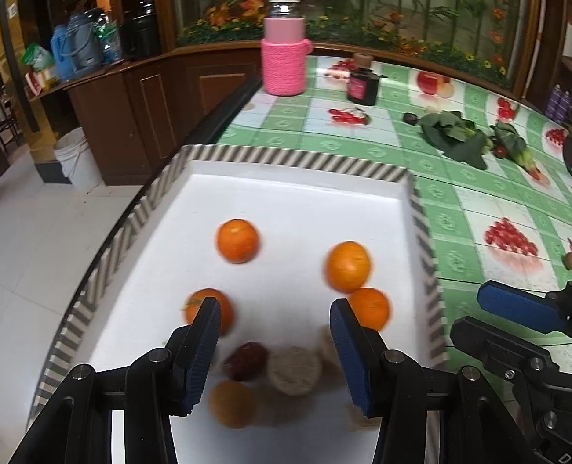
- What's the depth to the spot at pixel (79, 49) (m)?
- 0.780m
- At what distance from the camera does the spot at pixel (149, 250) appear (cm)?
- 20.5cm
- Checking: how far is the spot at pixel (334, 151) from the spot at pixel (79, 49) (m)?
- 1.380m
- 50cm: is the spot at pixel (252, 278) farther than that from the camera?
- No
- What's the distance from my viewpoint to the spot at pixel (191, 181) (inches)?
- 10.4in
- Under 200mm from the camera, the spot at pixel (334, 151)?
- No
